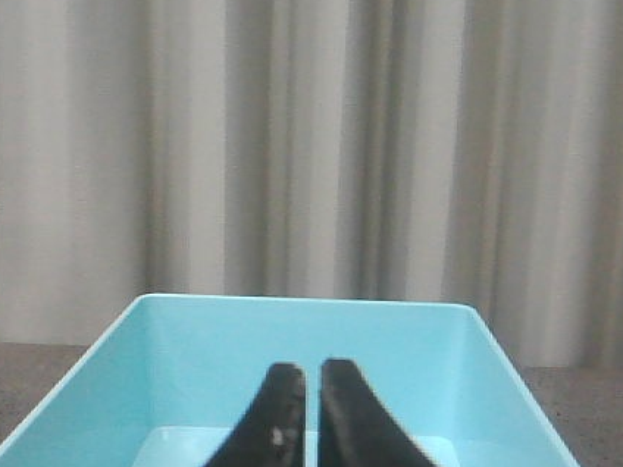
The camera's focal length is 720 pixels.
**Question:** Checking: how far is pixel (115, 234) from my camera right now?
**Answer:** 67.8 centimeters

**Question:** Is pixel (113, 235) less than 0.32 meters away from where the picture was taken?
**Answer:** no

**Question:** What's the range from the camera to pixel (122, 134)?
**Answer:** 66.4 centimeters

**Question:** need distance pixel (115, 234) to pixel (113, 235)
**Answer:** 0.2 centimeters

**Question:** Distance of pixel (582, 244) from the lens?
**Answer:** 67.5 centimeters

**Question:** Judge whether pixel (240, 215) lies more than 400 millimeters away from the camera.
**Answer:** yes

